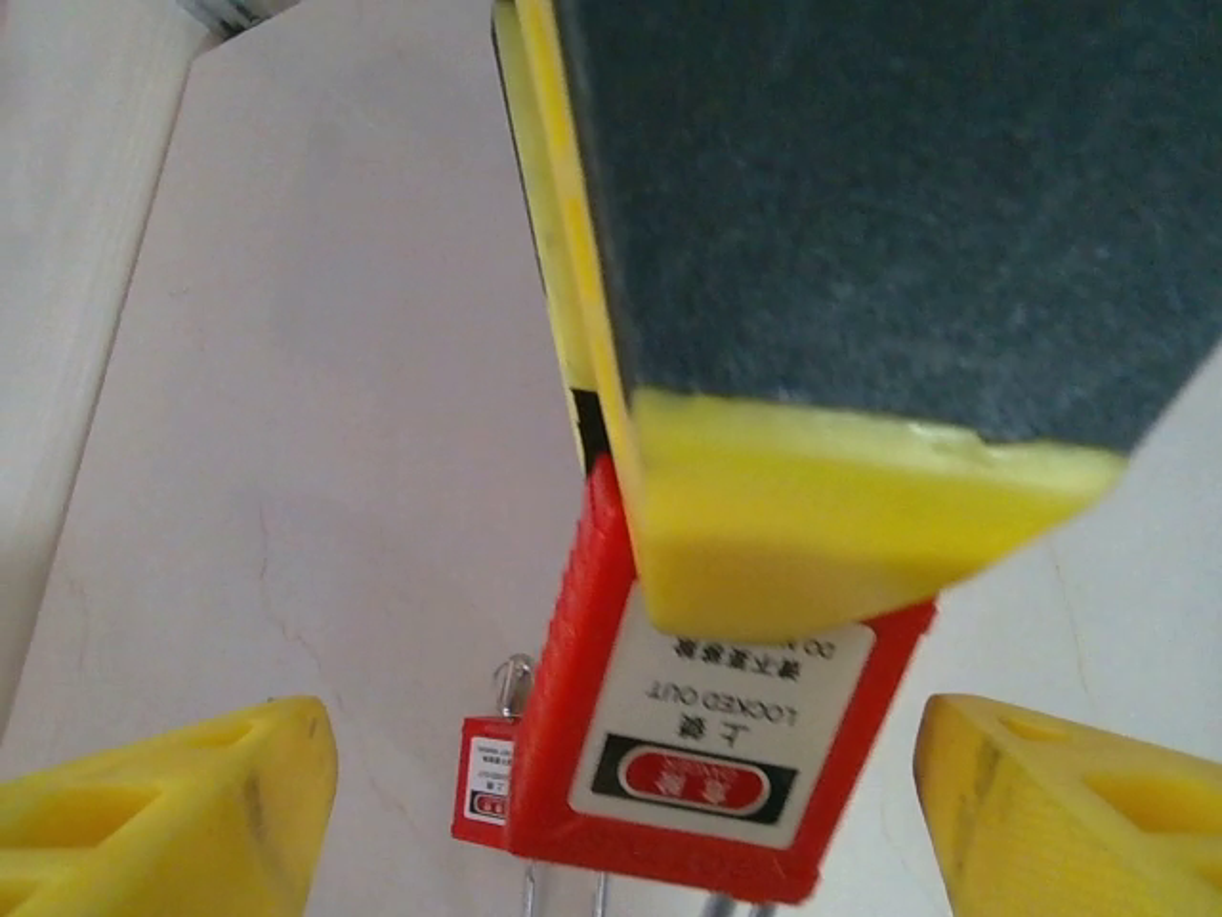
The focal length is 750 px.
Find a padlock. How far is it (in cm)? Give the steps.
Location: (684, 763)
Edge pixels: (544, 648), (851, 785)
Apparent size = sqrt((851 - 544)^2 + (785 - 648)^2) = 336 px
Physical size ≈ 3.8 cm
Distance = focal length * physical size / apparent size = 750 * 3.8 / 336 = 8.5 cm
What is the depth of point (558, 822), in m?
0.085
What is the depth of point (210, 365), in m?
0.498
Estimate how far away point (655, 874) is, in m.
0.088
